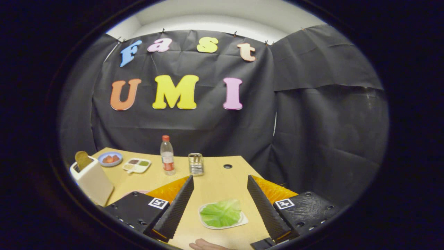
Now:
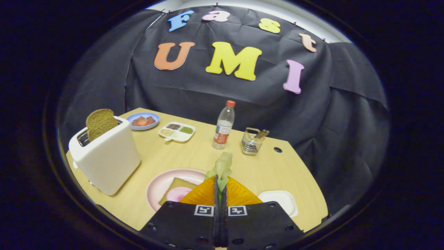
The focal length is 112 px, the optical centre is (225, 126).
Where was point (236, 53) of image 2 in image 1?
[175, 85]
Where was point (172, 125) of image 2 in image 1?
[132, 161]
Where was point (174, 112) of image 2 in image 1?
[134, 149]
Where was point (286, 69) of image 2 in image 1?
[224, 88]
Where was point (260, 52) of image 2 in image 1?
[197, 78]
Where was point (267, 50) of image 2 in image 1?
[204, 74]
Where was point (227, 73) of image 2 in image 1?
[171, 106]
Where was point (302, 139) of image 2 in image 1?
[260, 148]
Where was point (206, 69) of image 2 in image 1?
[153, 106]
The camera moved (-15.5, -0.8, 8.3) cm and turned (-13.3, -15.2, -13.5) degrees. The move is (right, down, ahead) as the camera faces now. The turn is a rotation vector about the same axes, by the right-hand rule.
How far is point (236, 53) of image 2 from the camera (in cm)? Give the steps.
Match in image 1: (175, 85)
Lens distortion: too large to triangulate
Estimated depth ≈ 62.3 cm
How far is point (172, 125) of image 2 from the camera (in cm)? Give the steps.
Match in image 1: (132, 161)
Lens distortion: too large to triangulate
Estimated depth ≈ 55.7 cm
